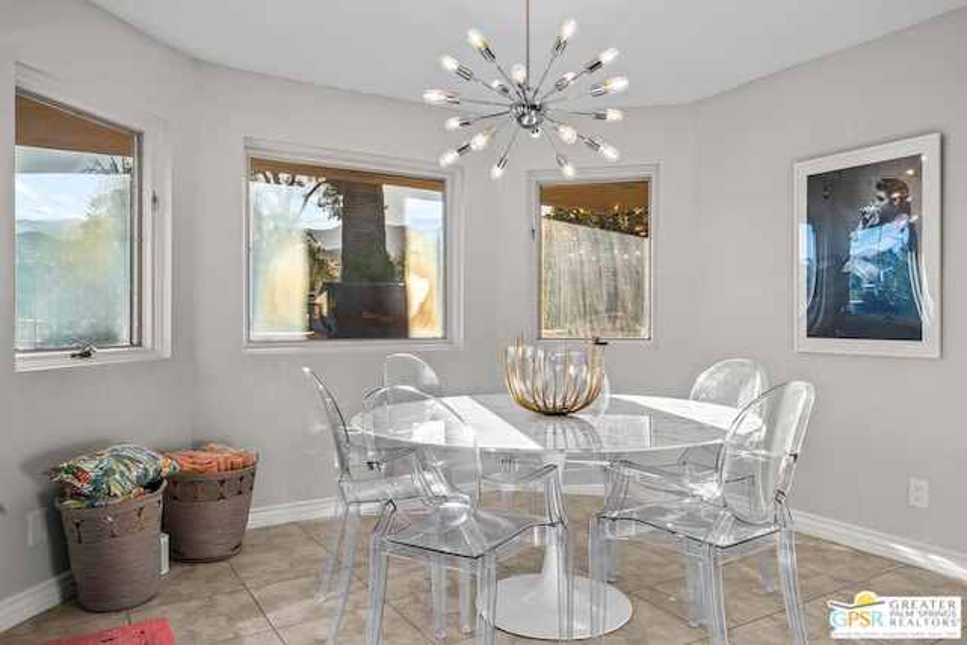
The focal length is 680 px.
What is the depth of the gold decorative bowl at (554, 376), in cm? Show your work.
Edges: (504, 376), (605, 376)
Actual span ≈ 34.8 cm
Apparent span = 605 - 504 = 101 px
Distance from the camera = focal length · actual span / apparent span = 680 · 34.8 / 101 = 234.3 cm
